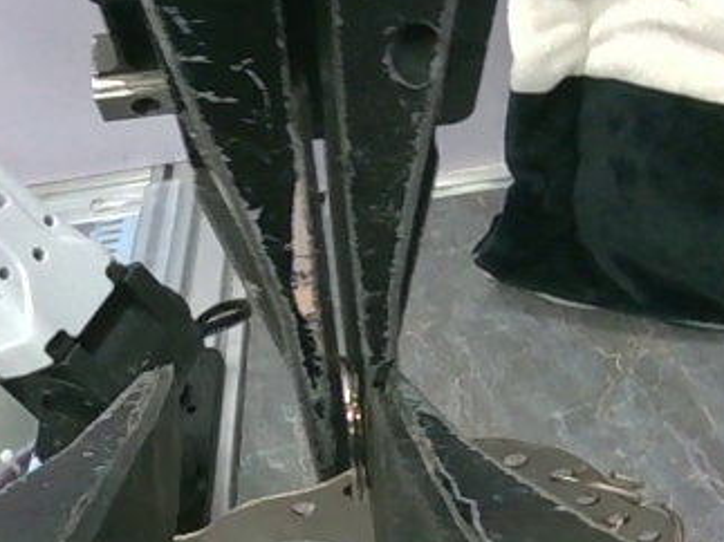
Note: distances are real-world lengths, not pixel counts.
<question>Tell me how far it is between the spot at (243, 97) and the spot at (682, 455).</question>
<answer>~16.8in</answer>
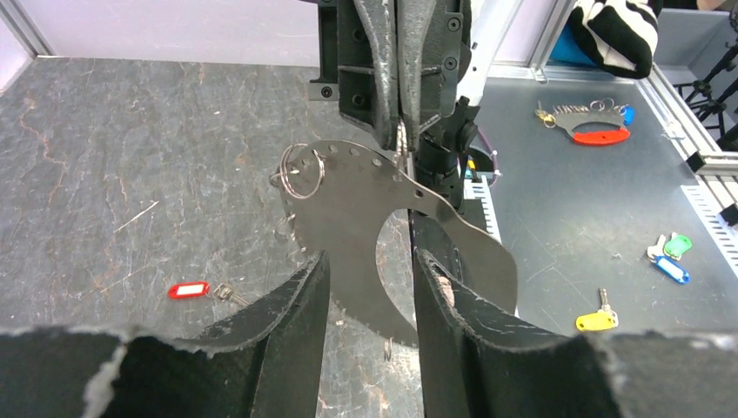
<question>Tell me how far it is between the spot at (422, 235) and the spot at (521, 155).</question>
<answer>~9.9in</answer>
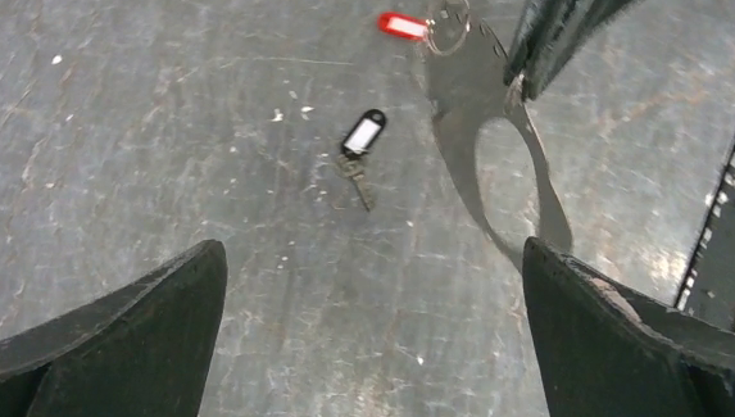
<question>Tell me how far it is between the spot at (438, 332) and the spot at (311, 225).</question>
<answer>~5.1in</answer>
